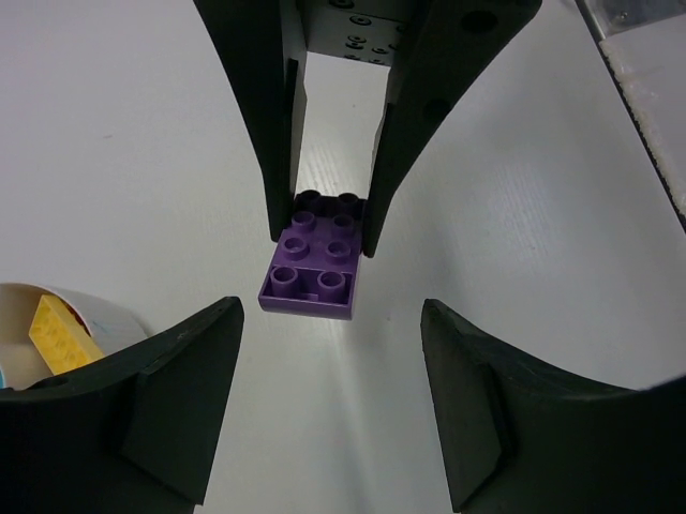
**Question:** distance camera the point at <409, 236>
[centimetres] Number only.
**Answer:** 36.1

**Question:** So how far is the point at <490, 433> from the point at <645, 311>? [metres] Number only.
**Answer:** 0.337

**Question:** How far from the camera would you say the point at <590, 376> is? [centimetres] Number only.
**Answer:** 32.4

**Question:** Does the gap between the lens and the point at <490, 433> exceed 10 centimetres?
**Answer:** no

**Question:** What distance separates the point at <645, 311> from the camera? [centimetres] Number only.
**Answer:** 33.3

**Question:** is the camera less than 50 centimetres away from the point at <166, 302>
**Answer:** yes

